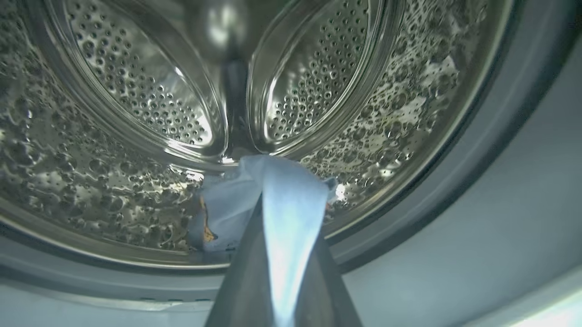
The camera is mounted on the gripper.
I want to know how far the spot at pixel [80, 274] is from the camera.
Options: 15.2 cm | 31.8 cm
15.2 cm
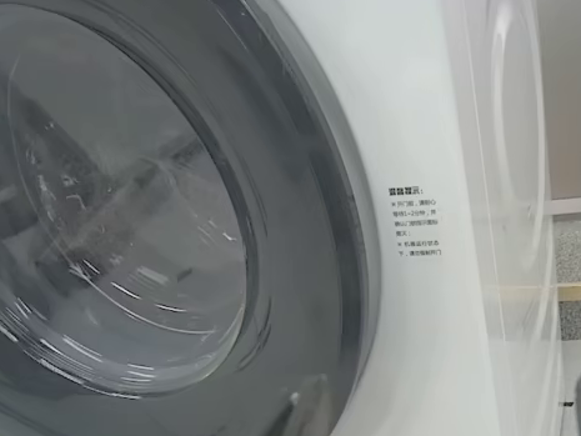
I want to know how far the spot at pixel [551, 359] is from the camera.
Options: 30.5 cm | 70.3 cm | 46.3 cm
70.3 cm
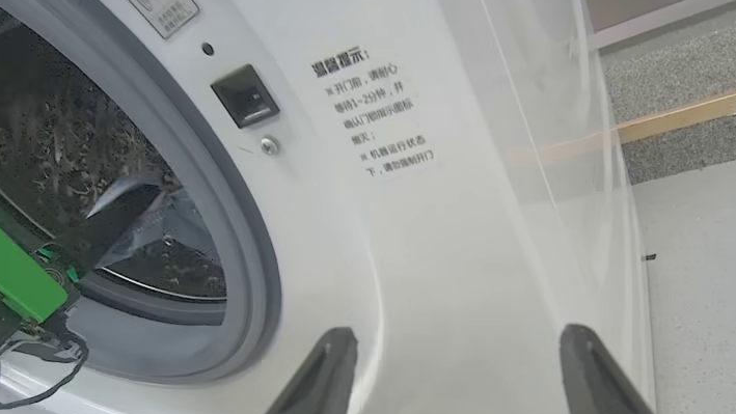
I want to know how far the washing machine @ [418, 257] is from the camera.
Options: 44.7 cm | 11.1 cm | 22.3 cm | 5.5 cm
22.3 cm
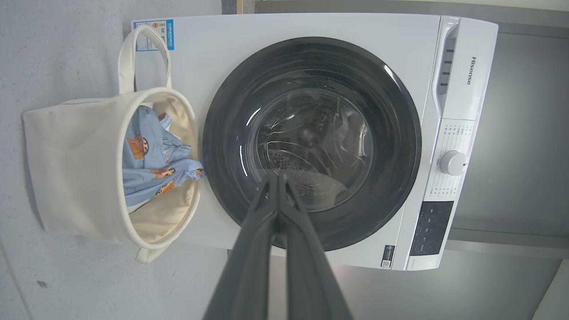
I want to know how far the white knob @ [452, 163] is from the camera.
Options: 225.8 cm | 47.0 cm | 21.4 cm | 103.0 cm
47.0 cm
